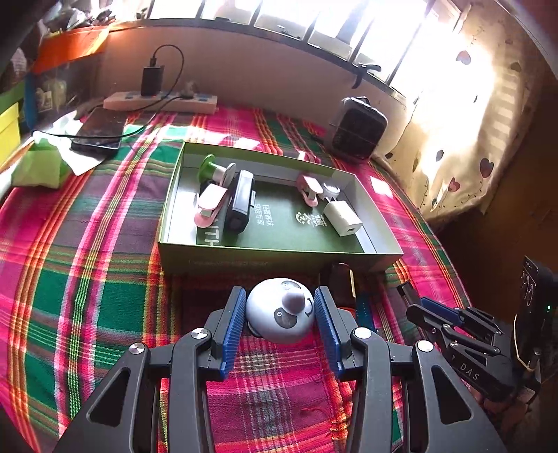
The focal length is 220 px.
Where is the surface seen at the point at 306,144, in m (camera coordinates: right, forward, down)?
(0.059, 0.425, -0.197)

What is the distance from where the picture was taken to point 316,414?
11.5cm

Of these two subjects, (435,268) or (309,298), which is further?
(435,268)

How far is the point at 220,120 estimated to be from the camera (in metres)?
0.37

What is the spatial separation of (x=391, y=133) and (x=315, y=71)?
0.31 m

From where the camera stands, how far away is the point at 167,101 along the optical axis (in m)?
0.33

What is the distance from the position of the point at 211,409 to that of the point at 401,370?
4.49 inches

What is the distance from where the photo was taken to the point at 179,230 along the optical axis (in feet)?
0.58

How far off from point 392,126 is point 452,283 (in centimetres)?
51.8

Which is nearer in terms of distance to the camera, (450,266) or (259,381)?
(259,381)

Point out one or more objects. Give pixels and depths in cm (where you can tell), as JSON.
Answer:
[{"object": "green box", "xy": [279, 260], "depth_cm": 16.5}, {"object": "black cylinder", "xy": [239, 202], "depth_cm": 18.8}, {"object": "phone", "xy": [99, 131]}, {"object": "plugged-in charger", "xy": [152, 81], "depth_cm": 29.6}]

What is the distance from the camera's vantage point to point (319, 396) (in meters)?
0.13

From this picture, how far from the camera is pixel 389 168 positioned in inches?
20.47

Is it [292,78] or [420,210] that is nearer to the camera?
[292,78]

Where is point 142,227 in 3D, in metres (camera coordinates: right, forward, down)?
(-0.124, 0.167, -0.009)

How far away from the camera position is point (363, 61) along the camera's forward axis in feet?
1.39

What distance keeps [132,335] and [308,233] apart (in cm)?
19.4

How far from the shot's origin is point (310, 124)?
53.8cm
